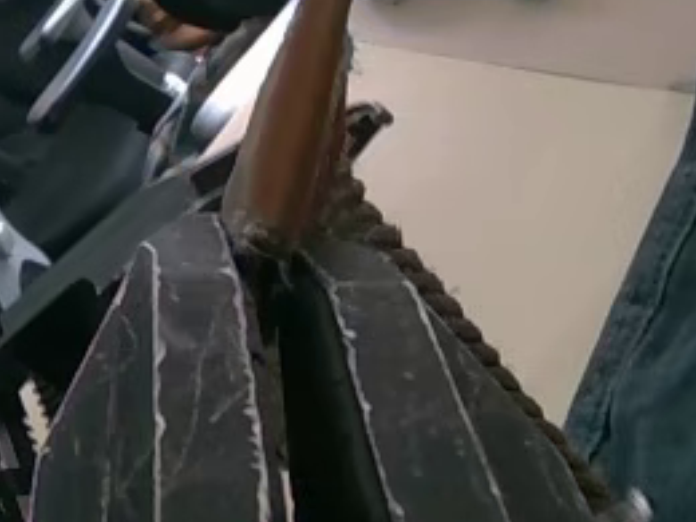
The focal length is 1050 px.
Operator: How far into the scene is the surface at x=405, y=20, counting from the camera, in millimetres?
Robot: 561
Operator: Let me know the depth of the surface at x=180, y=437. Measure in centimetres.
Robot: 6.4
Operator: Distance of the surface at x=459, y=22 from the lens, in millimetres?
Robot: 520
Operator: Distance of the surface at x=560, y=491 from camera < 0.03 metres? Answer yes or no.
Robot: No.
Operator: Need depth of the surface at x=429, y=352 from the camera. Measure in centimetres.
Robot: 7.4
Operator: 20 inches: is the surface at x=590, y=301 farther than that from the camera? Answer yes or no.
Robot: No.
